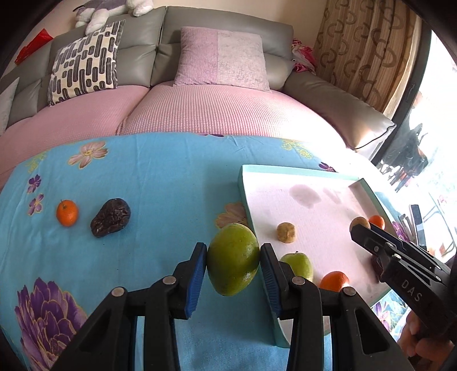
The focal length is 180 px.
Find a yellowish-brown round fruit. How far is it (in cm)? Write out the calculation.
Pixel: (286, 233)
Opposite edges: (286, 222), (286, 243)
Apparent size = 243 − 222 = 21 px
Real size ≈ 2.4 cm
Depth = focal length × real size / apparent size = 180 × 2.4 / 21 = 20.6 cm
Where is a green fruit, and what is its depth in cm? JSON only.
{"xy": [234, 251], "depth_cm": 10.4}
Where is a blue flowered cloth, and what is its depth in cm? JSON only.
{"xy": [176, 181], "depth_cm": 23.8}
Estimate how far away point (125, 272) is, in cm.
14.6
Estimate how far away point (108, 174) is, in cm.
21.8
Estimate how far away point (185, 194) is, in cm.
22.7
